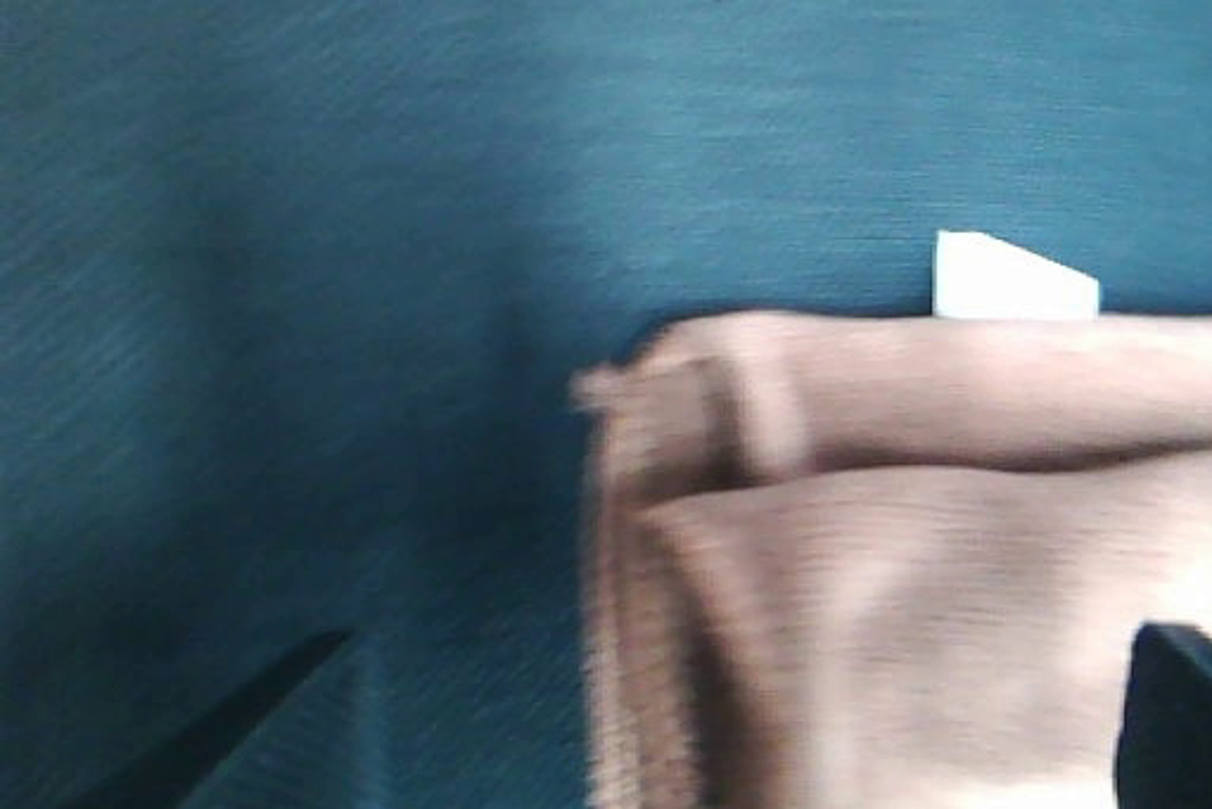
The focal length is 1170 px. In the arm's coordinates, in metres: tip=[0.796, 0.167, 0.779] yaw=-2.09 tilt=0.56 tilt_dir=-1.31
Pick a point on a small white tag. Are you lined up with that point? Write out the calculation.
Small white tag: at (1016, 278)
Spot straight below the gripper: (624, 642)
Offset right in the picture ≈ 0.067 m
Offset up in the picture ≈ 0.054 m
Picture right, in the arm's axes = (cos(yaw), sin(yaw)) = (cos(-2.09), sin(-2.09)) = (-0.496, -0.868)
Picture up, in the arm's axes = (-sin(yaw), cos(yaw)) = (0.868, -0.496)
Move = offset right × picture right + offset up × picture up = 0.067 × (-0.496, -0.868) + 0.054 × (0.868, -0.496) = (0.014, -0.085) m
New position = tip + move = (0.796, 0.167) + (0.014, -0.085) = (0.810, 0.082) m
Length of the move = √(0.014² + (-0.085)²) = 0.086 m
Lined up (within 0.02 m)? 0.086 ≥ 0.02, so no
